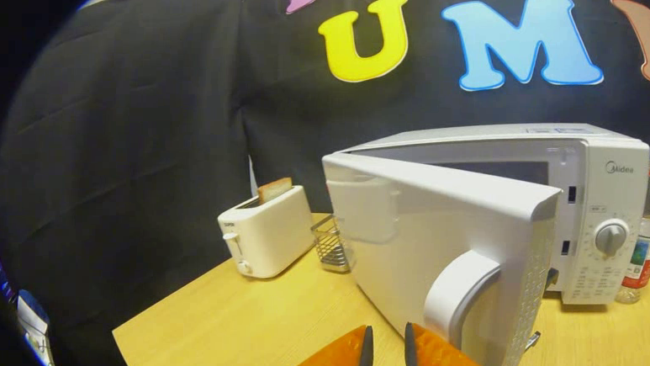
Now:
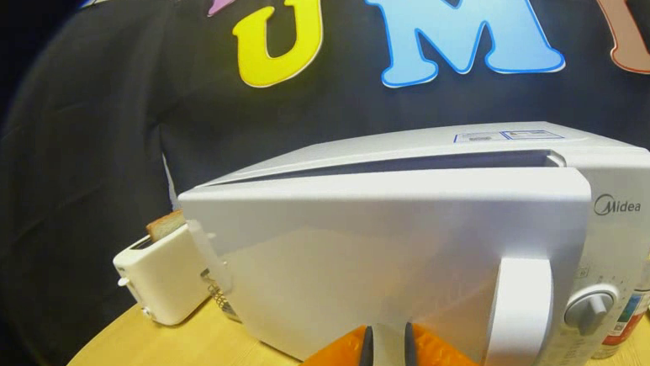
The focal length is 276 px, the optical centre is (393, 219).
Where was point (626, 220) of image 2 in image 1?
[625, 177]
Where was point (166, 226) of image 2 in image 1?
[273, 191]
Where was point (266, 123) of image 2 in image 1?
[356, 113]
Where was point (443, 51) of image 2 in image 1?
[508, 64]
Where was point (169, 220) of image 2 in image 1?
[276, 186]
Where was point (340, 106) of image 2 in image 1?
[425, 103]
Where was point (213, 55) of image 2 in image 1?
[298, 49]
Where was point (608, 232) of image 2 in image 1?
[614, 184]
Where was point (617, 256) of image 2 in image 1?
[624, 201]
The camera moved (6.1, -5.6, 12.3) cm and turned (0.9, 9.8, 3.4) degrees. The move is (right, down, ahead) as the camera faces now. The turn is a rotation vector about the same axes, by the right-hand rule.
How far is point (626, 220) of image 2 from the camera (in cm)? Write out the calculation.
Same point in image 1: (625, 177)
Lens distortion: too large to triangulate
Depth by eye ≈ 10.9 cm
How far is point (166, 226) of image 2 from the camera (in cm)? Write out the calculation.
Same point in image 1: (273, 191)
Lens distortion: too large to triangulate
Depth by eye ≈ 37.7 cm
